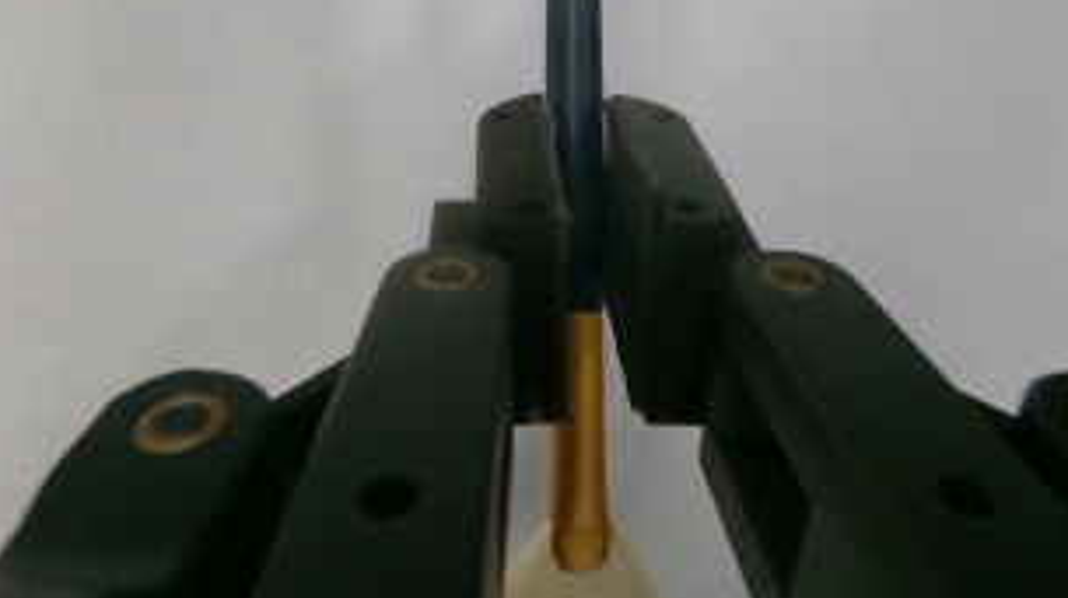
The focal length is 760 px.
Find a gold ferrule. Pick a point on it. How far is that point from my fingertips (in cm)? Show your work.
Where the fingertips would meet: pixel (566, 201), depth ≈ 10.8 cm
Gold ferrule: pixel (579, 505), depth ≈ 10.1 cm
Forward = object depth − fingertip depth = 10.1 − 10.8 = -0.7 cm
Right of the fingertips ≈ 0.1 cm
Down from the fingertips ≈ 4.1 cm
Distance = √(forward² + right² + down²) = √((-0.7)² + 0.1² + 4.1²) = 4.2 cm
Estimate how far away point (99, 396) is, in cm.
14.3
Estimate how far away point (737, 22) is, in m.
0.17
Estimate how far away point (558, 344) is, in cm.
8.7
